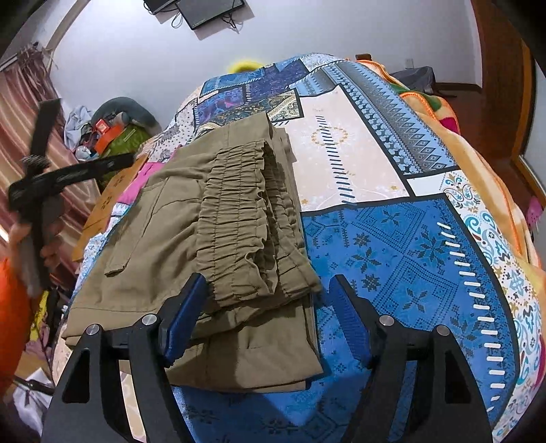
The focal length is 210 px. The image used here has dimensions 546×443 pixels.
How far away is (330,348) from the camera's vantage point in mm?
107

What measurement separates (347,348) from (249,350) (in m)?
0.058

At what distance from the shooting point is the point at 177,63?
3.615ft

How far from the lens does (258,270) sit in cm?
11.9

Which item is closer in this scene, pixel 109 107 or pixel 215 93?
pixel 215 93

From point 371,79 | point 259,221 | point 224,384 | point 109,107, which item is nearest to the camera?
point 224,384

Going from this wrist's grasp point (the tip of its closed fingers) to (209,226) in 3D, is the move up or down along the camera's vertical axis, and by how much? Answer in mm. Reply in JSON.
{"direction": "up", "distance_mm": 36}

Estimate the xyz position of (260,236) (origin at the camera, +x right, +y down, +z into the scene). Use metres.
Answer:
(-0.004, 0.007, 0.128)

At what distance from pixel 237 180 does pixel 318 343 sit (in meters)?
0.135

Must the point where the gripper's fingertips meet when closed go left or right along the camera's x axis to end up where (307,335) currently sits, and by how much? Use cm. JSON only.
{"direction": "right", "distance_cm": 2.2}

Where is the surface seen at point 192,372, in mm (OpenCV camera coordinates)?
(-44, 87, 97)

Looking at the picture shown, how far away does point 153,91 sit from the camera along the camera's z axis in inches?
49.34

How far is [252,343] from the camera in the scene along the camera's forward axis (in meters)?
0.107

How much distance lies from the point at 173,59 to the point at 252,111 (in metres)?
1.379

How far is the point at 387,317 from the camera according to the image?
0.070 metres

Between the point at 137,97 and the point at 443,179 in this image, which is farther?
the point at 137,97

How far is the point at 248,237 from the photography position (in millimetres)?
130

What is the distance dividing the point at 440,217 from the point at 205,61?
1633mm

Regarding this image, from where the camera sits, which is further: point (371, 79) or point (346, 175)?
point (371, 79)

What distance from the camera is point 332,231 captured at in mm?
169

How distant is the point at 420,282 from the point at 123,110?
1.935 metres

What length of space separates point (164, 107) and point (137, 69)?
0.444 metres

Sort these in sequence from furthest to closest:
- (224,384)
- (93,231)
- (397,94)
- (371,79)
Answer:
1. (93,231)
2. (371,79)
3. (397,94)
4. (224,384)

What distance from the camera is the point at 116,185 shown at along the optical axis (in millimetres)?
770

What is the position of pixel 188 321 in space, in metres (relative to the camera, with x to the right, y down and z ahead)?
(-0.034, 0.041, 0.079)

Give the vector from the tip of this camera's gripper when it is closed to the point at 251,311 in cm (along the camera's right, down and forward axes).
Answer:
(-1.0, 1.2, -1.7)

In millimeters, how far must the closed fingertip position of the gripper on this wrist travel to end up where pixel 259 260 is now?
18
